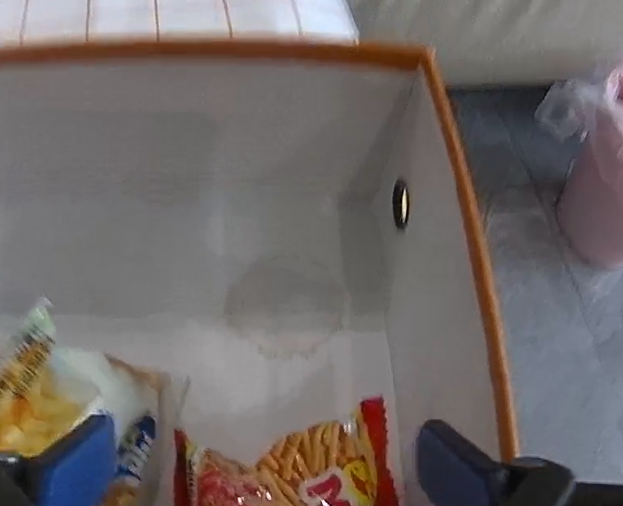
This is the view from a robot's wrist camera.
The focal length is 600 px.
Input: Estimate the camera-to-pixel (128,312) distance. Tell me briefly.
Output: The depth is 0.285 m.
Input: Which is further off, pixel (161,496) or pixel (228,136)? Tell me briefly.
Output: It would be pixel (228,136).
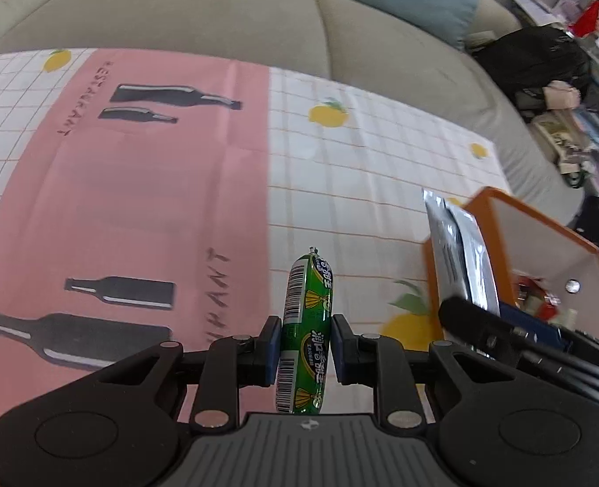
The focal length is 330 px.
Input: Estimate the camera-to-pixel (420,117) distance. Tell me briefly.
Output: The depth is 0.538 m.
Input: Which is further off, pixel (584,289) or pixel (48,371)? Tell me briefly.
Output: It would be pixel (584,289).
